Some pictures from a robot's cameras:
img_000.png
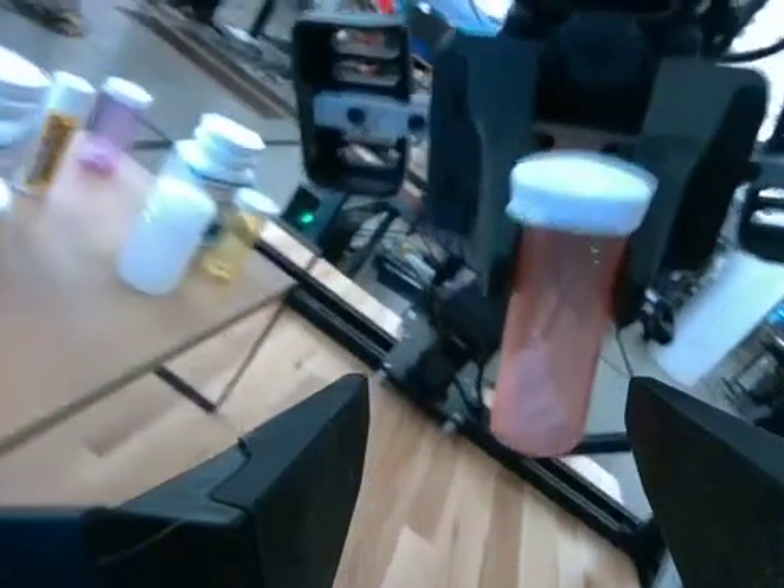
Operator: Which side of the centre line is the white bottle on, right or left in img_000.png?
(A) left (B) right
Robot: (A)
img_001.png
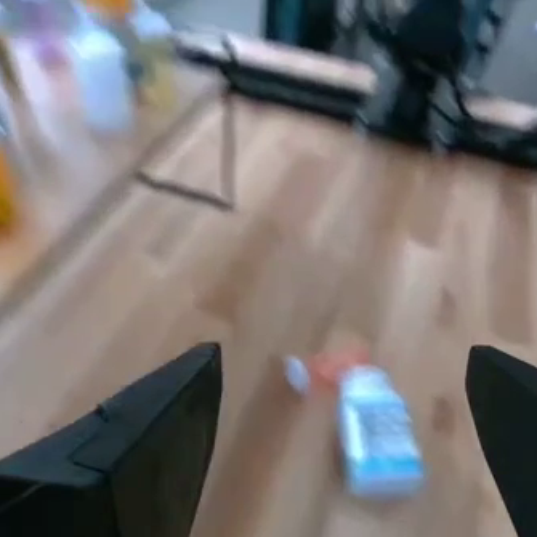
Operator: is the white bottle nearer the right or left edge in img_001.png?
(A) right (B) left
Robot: (A)
